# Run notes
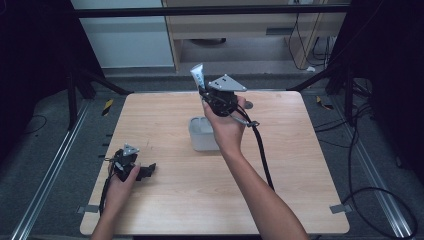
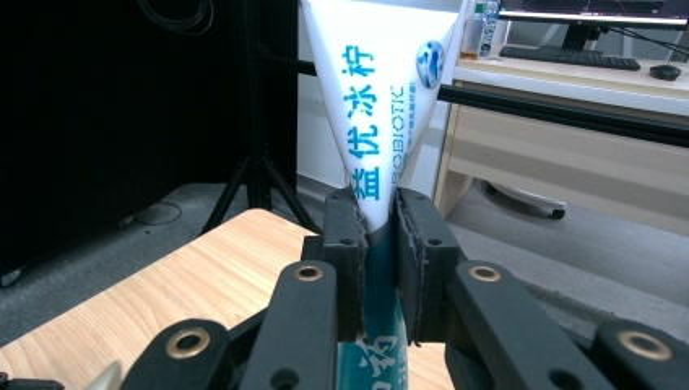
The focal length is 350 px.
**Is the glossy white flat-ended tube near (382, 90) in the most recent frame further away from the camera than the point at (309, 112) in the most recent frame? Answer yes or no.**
no

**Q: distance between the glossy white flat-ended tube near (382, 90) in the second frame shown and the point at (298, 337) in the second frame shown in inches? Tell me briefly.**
Straight line: 2.4 inches.

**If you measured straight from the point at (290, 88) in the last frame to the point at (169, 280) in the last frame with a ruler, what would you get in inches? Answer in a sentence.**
They're about 47.4 inches apart.

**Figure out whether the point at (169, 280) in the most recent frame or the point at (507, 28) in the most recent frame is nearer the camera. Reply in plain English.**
The point at (169, 280) in the most recent frame, I think.

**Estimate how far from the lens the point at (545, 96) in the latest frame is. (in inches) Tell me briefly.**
Looks like 42.7 inches.

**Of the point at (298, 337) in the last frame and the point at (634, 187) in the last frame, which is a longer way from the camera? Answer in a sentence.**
The point at (634, 187) in the last frame is more distant.

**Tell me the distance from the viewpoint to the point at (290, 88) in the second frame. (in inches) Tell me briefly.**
Estimated at 59.8 inches.

